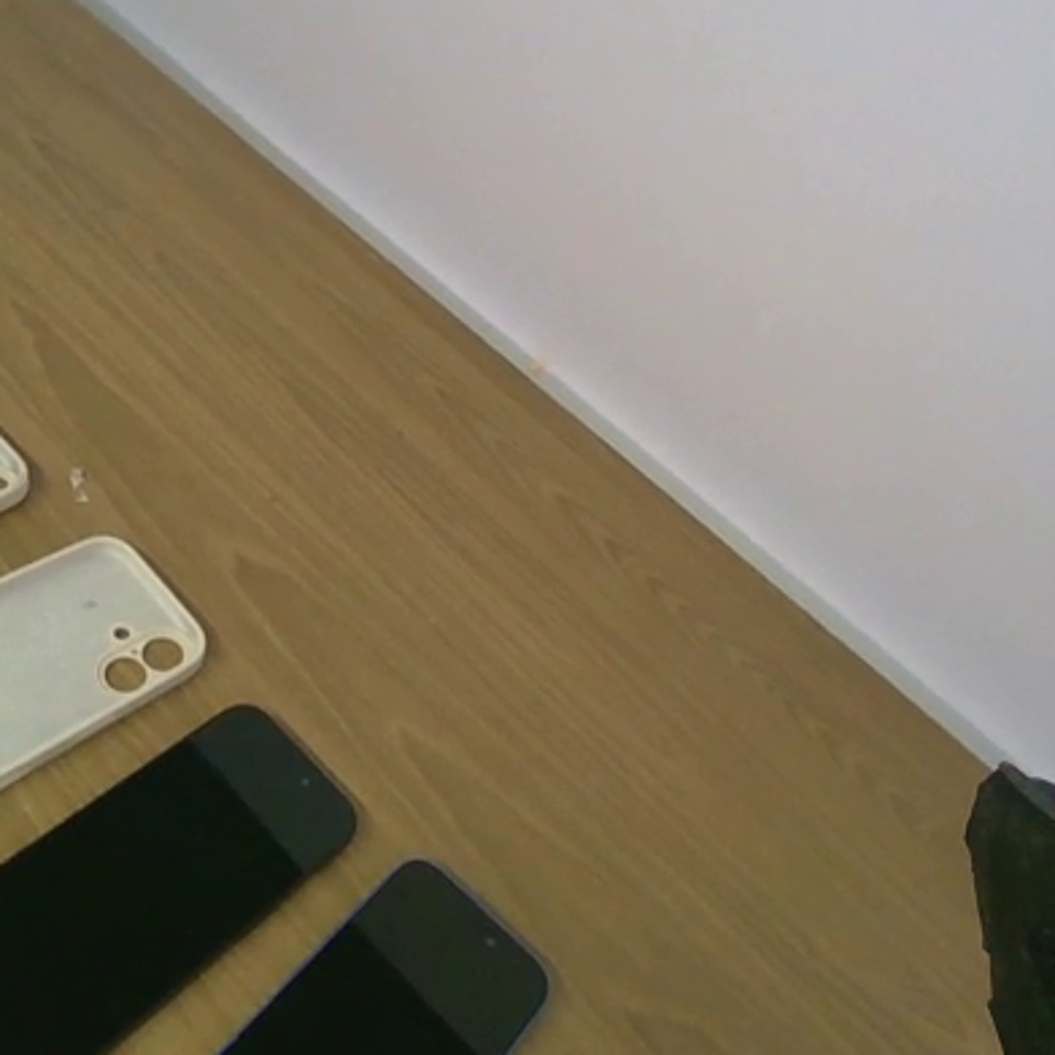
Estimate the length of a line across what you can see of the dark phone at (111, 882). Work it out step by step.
Real size ≈ 6.8 cm
Opposite edges: (63, 825), (191, 975)
Size in the image = √((191 − 63)² + (975 − 825)²) = 197 px
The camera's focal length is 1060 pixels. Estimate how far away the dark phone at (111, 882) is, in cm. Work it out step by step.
Depth = focal length × real size ÷ size in the image = 1060 × 6.8 ÷ 197 = 36.6 cm
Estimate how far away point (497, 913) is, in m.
0.396
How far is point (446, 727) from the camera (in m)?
0.445
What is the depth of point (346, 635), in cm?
46.2
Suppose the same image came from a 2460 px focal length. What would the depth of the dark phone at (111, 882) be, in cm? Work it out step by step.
Depth = focal length × real size ÷ size in the image = 2460 × 6.8 ÷ 197 = 84.9 cm
